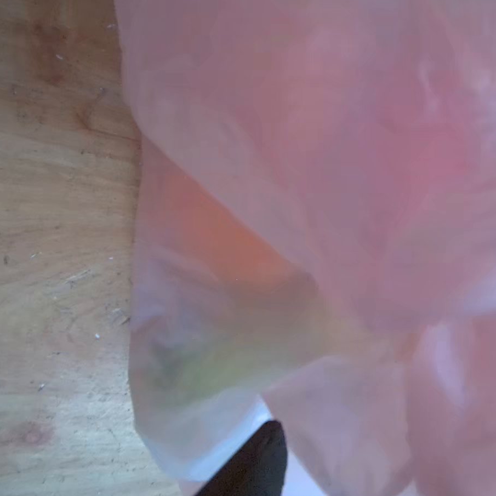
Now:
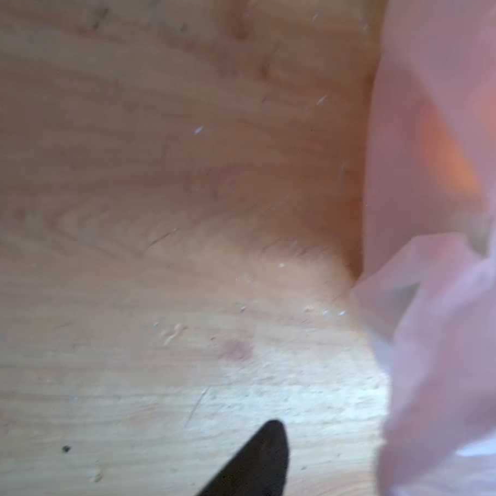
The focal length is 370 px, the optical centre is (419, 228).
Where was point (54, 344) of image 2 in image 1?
out of view
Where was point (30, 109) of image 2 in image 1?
out of view
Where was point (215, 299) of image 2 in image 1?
[2, 378]
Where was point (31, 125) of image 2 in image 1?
out of view
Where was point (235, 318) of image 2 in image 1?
[30, 398]
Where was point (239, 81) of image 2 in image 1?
[47, 130]
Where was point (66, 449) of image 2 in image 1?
out of view
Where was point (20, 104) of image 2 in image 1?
out of view
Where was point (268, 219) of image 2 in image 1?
[82, 285]
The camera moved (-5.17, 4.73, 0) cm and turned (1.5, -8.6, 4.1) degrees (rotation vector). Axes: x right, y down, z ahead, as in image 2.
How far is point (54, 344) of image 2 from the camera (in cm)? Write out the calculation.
Same point in image 1: out of view, so can't triangulate
Depth ≈ 16.7 cm
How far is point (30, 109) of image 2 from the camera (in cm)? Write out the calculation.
Same point in image 1: out of view, so can't triangulate
Depth ≈ 16.2 cm
